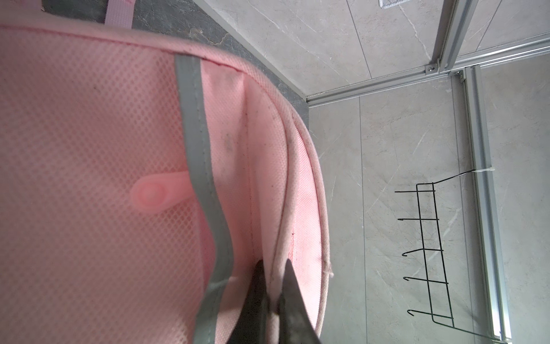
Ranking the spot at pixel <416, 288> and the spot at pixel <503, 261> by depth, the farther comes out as the spot at pixel <416, 288>.
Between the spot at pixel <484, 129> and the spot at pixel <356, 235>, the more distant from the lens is the spot at pixel <356, 235>.
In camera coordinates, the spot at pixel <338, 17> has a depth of 17 inches.
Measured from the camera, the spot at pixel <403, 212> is 23 inches away.
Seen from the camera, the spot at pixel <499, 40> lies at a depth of 18 inches.
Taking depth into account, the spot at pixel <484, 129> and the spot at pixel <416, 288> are 18 inches apart.
